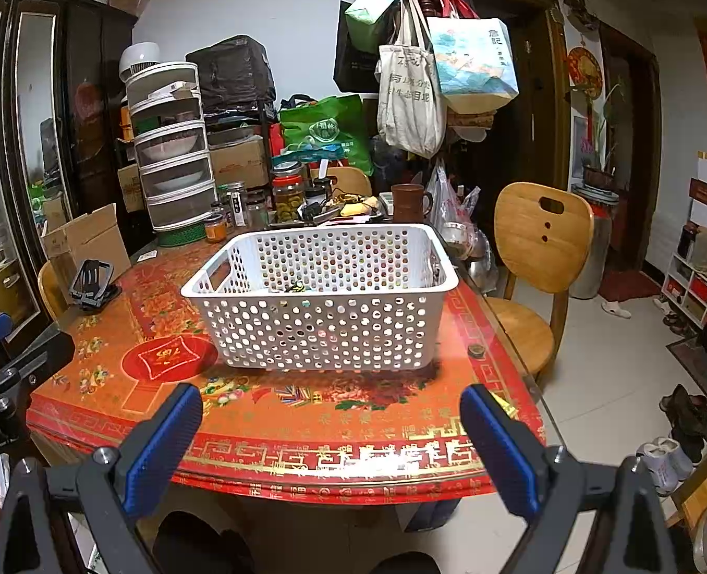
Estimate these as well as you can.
What distance is the wooden chair @ (540,259) from the camera at?
[A] 97.9 cm [B] 62.2 cm [C] 39.5 cm [D] 25.1 cm
A
Which is farther out, the spot at (313,440) or the spot at (590,349)?
[A] the spot at (590,349) [B] the spot at (313,440)
A
Please identify which of the spot at (99,269) and the spot at (453,415) is nearest the camera.
[A] the spot at (453,415) [B] the spot at (99,269)
A
Work out how far the spot at (148,324) is from the camera's viewpoint.
[A] 15.4 cm [B] 8.5 cm [C] 51.0 cm [D] 28.0 cm
C
Say which is more distant from the camera: the spot at (104,284) or the spot at (132,66).
[A] the spot at (132,66) [B] the spot at (104,284)
A
How far is the spot at (453,415) from the wooden chair @ (540,259)?
[A] 41.7 cm [B] 89.0 cm
B
Calculate the distance from the spot at (132,66) to the spot at (148,324).
[A] 95.0 cm [B] 144.8 cm [C] 220.7 cm
B
how far the spot at (590,349) from the spot at (99,269)
[A] 410.3 cm [B] 110.7 cm [C] 57.5 cm [D] 213.1 cm
D
